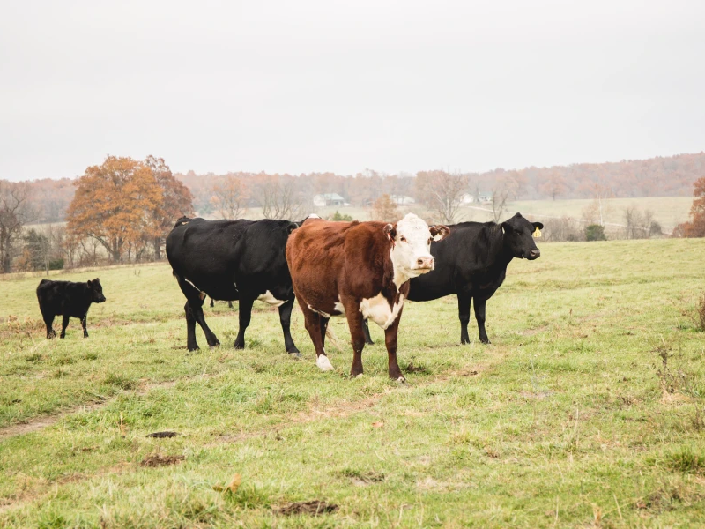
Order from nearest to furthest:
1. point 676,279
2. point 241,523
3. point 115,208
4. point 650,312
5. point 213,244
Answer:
point 241,523 < point 213,244 < point 650,312 < point 676,279 < point 115,208

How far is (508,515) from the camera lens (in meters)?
4.48

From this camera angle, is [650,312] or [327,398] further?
[650,312]

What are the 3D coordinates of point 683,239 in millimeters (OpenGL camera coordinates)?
(21446, 1626, -41995)

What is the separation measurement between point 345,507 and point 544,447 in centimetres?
216

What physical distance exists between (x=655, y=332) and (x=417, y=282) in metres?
4.77

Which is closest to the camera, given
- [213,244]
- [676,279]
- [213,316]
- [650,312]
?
[213,244]

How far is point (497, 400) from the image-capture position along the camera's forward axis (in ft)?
26.5

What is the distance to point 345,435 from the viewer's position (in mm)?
6930

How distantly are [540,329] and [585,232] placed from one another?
5019cm

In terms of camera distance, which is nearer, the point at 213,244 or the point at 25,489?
the point at 25,489

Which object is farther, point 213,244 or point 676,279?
point 676,279

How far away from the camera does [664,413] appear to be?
6.94m

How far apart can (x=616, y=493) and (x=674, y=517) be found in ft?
1.82

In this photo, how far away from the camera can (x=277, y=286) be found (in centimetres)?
1261

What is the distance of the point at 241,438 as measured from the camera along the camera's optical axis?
7.26m

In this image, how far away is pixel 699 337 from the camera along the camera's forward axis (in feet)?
38.7

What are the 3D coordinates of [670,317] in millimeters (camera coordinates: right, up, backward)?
(7196, -1209, -14692)

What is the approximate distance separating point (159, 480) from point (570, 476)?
3.27 m

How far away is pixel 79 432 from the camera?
7.56 metres

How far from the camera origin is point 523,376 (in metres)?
9.52

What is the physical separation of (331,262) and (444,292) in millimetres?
3957

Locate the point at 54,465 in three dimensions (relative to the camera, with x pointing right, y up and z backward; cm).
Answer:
(-283, -192, -647)
